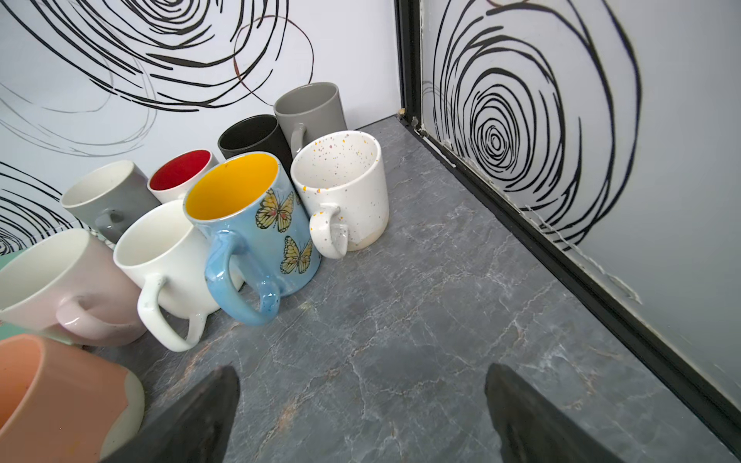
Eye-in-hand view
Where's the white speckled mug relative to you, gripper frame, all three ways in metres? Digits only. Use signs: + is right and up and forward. (-0.020, +0.020, +0.148)
